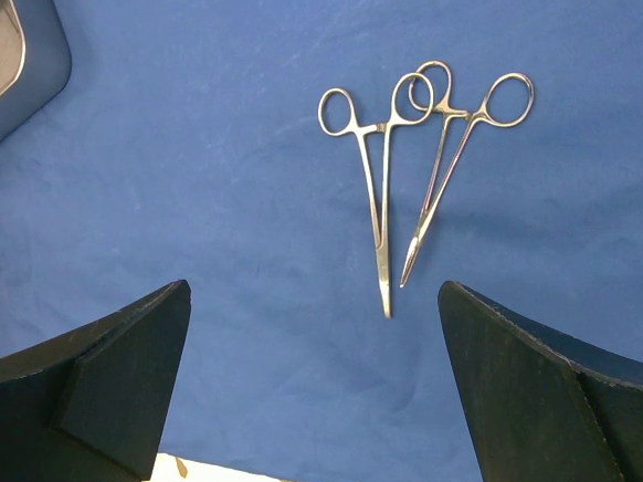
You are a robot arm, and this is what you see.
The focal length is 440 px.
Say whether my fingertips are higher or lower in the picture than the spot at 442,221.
Lower
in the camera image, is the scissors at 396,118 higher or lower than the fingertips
Higher
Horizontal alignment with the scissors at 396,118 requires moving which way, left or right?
Right
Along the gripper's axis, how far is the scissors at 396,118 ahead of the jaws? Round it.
13 centimeters
